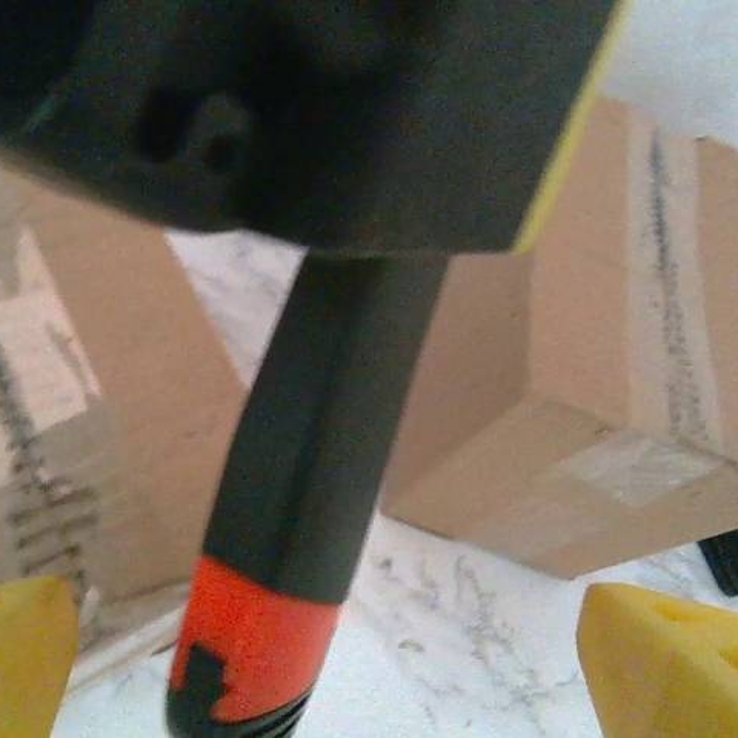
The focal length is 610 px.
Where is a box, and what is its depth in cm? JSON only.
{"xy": [598, 418], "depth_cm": 23.6}
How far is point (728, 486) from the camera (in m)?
0.25
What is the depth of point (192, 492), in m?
0.17
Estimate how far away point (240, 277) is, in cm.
42.2
